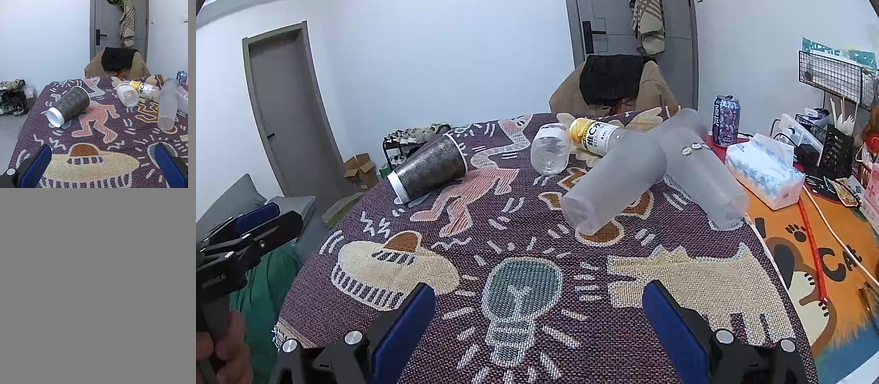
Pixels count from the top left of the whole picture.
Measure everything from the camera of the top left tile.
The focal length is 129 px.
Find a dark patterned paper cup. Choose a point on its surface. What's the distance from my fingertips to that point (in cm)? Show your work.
Where the fingertips would meet: at (102, 142), depth ≈ 13.1 cm
Dark patterned paper cup: at (69, 109), depth ≈ 36.6 cm
Forward = object depth − fingertip depth = 36.6 − 13.1 = 23.5 cm
Right of the fingertips ≈ -9.6 cm
Down from the fingertips ≈ -3.3 cm
Distance = √(forward² + right² + down²) = √(23.5² + (-9.6)² + (-3.3)²) = 25.6 cm
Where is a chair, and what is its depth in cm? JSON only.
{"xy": [94, 67], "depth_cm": 116.2}
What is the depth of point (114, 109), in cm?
46.3
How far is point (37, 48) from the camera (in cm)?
151.4
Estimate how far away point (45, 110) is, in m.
0.429
